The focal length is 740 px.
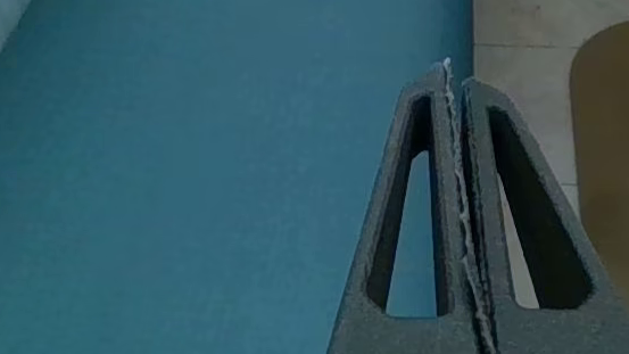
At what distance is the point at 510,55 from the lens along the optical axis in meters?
1.418

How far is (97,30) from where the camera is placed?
86.8 cm

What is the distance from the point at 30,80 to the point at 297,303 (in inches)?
16.45

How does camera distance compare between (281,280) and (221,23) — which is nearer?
(281,280)

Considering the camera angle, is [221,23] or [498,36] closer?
[221,23]

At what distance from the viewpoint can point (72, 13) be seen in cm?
89.4

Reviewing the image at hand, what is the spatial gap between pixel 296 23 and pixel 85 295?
0.370 m

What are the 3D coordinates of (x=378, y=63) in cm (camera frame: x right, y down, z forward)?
(6.9, -12.4, 78.1)

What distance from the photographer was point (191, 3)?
0.875 metres

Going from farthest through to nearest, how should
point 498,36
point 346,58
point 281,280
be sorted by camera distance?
point 498,36
point 346,58
point 281,280

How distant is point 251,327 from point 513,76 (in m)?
0.931

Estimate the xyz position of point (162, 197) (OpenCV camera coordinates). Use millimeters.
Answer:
(-141, 17, 709)

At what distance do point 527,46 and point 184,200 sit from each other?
95.1cm

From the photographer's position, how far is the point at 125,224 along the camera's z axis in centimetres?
69.8

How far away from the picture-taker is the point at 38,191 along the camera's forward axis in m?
0.736

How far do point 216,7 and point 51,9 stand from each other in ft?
0.668

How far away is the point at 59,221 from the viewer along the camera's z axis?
2.335ft

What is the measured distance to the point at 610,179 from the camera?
1.206m

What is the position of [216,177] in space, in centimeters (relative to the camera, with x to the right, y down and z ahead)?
(-9.1, -0.3, 71.5)

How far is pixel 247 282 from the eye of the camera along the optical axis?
64.6 centimetres

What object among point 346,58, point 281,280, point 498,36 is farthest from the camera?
point 498,36

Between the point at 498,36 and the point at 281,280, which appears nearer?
the point at 281,280

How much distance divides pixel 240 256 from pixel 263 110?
16.8 centimetres
